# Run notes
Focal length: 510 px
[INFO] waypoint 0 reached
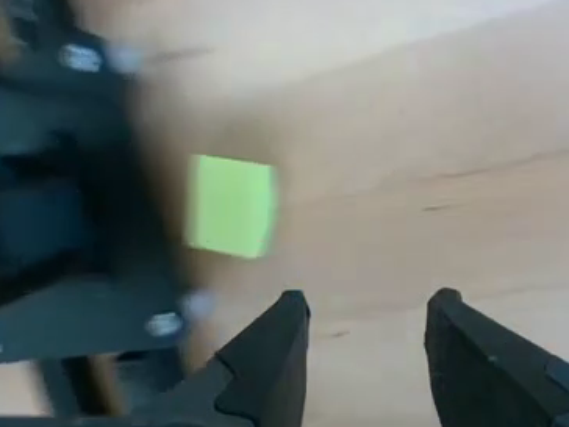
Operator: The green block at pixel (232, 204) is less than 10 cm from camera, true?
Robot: No.
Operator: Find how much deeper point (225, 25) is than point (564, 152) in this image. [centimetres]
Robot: 3.5 cm.
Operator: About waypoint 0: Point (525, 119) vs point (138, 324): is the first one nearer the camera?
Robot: Yes.
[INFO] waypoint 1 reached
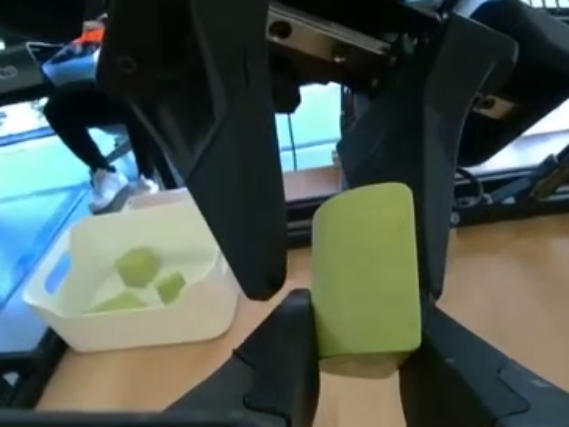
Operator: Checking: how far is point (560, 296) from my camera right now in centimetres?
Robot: 46.1 cm.
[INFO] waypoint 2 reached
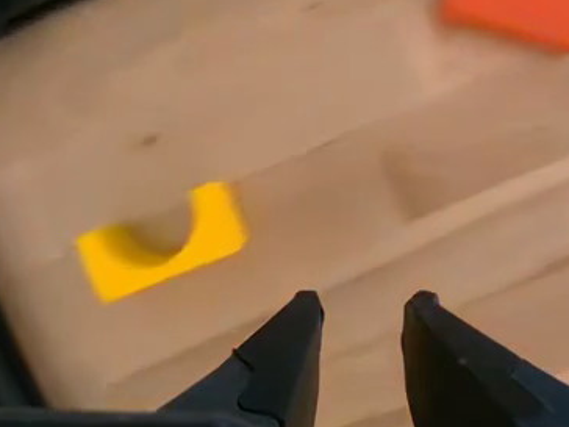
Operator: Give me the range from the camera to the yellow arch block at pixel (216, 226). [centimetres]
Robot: 20.7 cm.
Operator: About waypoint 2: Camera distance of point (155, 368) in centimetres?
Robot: 23.4 cm.
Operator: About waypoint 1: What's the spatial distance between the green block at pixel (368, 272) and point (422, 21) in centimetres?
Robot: 11.0 cm.
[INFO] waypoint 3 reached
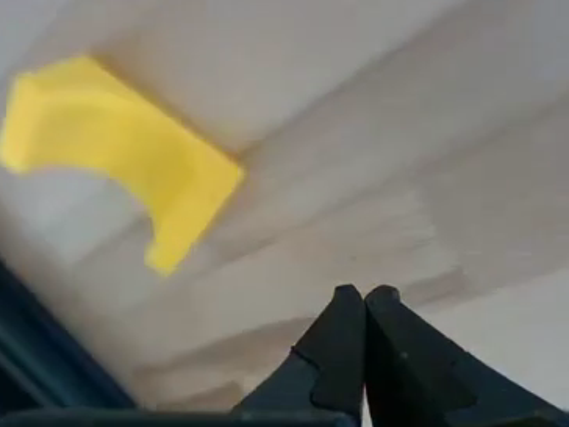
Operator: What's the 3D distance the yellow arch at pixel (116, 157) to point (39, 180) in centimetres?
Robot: 4.3 cm.
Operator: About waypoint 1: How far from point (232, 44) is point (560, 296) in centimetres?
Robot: 45.2 cm.
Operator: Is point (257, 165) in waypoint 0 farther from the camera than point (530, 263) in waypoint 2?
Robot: No.
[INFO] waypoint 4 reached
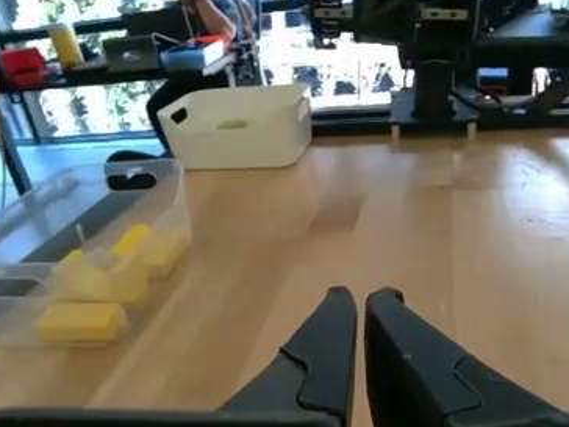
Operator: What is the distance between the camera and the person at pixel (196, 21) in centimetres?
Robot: 214.6 cm.
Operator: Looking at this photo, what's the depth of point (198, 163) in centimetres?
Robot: 73.0 cm.
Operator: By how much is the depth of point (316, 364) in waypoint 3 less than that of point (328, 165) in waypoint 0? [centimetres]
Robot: 11.5 cm.
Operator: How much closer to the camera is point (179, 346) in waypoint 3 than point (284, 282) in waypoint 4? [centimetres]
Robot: 22.7 cm.
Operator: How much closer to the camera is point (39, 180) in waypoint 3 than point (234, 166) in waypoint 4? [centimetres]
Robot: 53.3 cm.
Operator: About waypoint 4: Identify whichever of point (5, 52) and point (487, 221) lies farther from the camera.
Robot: Point (5, 52).
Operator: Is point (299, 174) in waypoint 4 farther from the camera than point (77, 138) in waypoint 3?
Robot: Yes.
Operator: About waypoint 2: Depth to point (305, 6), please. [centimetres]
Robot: 22.3 cm.
